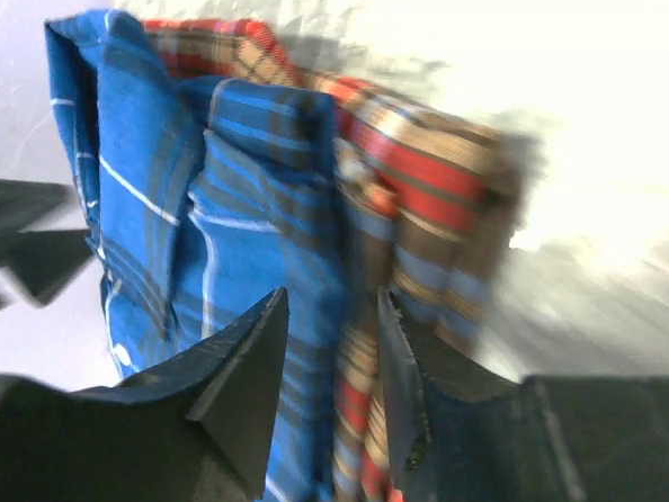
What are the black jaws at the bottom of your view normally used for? Gripping and holding objects
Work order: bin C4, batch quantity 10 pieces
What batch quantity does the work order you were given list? 10 pieces
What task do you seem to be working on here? Handling or folding fabric items
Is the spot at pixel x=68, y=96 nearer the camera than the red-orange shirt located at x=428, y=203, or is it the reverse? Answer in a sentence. In the comparison between the spot at pixel x=68, y=96 and the red-orange shirt located at x=428, y=203, the closer to the camera is the red-orange shirt located at x=428, y=203.
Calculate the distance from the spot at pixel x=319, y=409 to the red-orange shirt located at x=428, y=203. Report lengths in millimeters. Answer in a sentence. The real-world distance between the spot at pixel x=319, y=409 and the red-orange shirt located at x=428, y=203 is approximately 89 millimeters.
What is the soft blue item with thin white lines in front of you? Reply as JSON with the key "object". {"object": "plaid cloth or garment"}
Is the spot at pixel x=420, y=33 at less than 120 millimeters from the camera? no
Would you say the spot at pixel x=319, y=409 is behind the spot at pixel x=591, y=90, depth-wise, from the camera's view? yes
